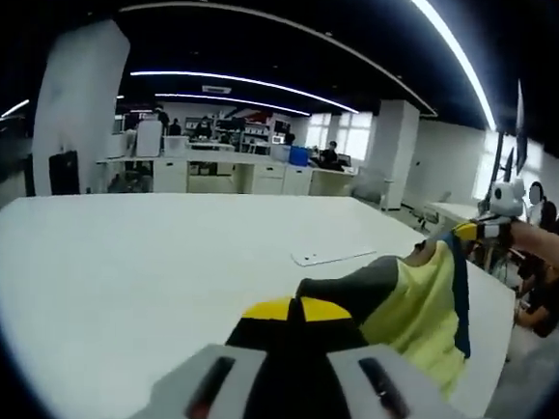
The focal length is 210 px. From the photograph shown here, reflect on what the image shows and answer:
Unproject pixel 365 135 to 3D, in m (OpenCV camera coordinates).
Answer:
(2.348, -2.063, 5.026)

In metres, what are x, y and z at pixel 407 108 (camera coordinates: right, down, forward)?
(2.752, -2.233, 3.394)

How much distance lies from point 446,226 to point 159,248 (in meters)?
2.640

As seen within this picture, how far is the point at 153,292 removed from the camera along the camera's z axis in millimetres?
322

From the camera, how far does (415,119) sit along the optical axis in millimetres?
3569

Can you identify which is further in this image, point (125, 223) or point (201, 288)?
point (125, 223)

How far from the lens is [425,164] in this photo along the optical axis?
403.8 cm

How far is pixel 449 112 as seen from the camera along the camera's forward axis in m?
3.030

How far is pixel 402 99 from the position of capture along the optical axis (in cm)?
338.2

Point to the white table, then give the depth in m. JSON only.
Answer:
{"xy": [150, 265], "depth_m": 0.391}

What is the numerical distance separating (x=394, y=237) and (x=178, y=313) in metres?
0.806

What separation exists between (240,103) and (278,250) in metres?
6.133

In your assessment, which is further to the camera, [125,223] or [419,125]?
[419,125]

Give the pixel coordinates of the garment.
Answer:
[415, 299]

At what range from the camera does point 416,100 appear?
325.0 centimetres

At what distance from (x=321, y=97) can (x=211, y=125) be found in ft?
10.414

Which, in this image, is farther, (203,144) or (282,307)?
(203,144)

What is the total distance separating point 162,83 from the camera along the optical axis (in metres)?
4.199

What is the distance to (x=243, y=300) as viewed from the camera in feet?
1.179
